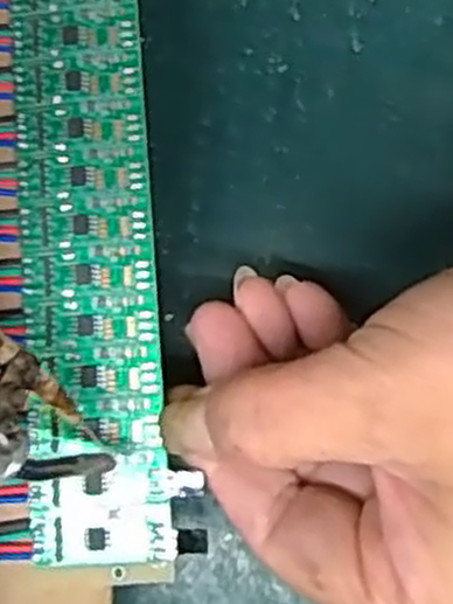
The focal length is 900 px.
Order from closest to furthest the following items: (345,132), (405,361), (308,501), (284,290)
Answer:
(405,361) → (308,501) → (284,290) → (345,132)

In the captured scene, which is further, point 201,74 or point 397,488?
point 201,74

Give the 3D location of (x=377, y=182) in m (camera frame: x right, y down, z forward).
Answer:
(0.043, -0.034, 0.252)

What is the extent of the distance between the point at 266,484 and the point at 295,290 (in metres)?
0.047

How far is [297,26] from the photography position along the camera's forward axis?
0.843 ft

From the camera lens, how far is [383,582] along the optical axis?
0.183 metres

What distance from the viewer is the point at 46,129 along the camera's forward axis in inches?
8.58

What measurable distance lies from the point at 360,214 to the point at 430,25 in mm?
60

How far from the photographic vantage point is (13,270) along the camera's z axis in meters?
0.217

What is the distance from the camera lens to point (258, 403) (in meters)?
0.184

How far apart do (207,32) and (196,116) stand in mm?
26

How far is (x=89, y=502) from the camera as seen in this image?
0.213 meters

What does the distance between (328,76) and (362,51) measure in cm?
1.2

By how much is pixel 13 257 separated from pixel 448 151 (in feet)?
0.404

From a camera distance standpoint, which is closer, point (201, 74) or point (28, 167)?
point (28, 167)

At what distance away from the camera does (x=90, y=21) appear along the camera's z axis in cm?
21.7

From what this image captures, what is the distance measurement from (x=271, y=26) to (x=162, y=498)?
0.136 metres

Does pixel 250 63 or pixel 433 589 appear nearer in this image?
pixel 433 589

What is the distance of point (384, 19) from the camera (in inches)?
10.08

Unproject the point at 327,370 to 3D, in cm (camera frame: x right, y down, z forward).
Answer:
(2.0, 1.3, 18.0)

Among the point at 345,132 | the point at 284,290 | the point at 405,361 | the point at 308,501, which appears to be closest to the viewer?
the point at 405,361

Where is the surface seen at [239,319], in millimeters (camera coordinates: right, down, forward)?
(3, 4, 216)

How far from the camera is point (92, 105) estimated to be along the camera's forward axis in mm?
217
